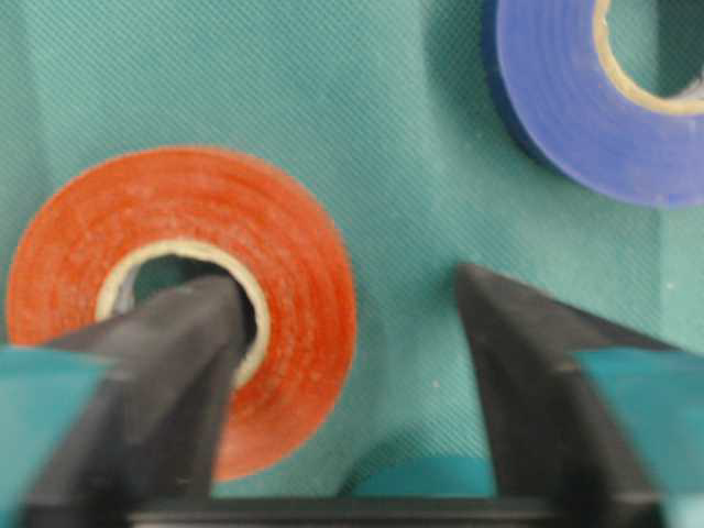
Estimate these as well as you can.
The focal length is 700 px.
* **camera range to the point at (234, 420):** 148 mm
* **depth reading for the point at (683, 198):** 138 mm
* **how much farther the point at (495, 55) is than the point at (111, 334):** 22 mm
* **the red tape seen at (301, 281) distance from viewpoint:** 141 mm
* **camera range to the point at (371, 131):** 156 mm
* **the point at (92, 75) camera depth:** 154 mm
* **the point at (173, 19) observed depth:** 152 mm
